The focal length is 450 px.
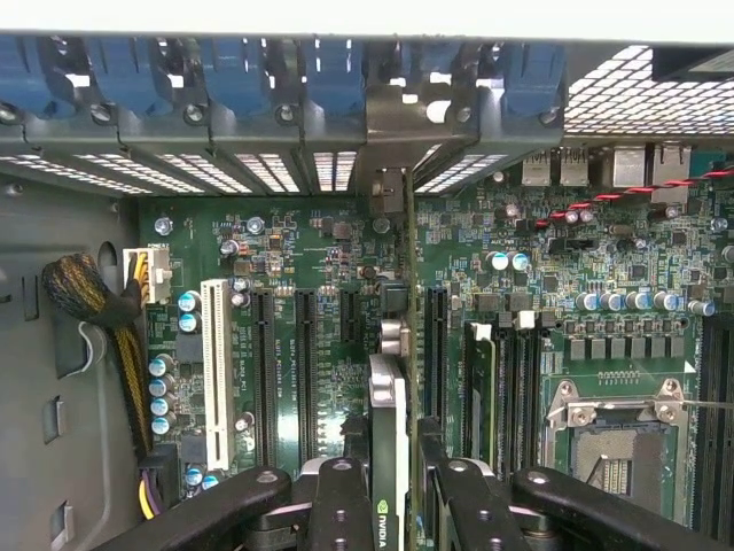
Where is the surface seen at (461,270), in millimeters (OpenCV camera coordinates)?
(46, -5, 218)

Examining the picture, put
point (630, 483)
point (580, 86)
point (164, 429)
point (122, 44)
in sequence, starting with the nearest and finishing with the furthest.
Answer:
point (122, 44)
point (580, 86)
point (164, 429)
point (630, 483)

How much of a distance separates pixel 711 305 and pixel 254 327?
227mm

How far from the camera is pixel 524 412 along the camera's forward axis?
0.735 ft

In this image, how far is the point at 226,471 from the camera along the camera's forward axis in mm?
215

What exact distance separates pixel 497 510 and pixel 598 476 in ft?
0.584

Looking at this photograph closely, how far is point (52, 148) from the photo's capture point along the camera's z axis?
0.107 m

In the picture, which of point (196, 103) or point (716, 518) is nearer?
point (196, 103)

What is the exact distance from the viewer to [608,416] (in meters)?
0.227

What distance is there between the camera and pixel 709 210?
226mm

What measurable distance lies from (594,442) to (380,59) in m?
0.215

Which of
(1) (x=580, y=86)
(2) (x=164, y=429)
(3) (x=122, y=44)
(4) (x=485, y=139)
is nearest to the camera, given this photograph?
(3) (x=122, y=44)

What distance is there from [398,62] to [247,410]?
17.2 centimetres

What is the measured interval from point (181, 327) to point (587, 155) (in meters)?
0.199

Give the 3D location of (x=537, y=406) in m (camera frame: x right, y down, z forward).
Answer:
(0.085, 0.063, 0.224)

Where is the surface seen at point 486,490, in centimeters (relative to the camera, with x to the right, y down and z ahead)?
(2.6, 4.5, 9.7)

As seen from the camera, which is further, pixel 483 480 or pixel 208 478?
pixel 208 478

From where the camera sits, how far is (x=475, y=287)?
21.9 cm

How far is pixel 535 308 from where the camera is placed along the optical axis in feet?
0.729

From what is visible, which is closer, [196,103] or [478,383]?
[196,103]

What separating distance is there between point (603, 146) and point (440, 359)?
119 mm

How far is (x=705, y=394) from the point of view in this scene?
0.230 meters

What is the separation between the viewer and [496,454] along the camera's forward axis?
0.732ft
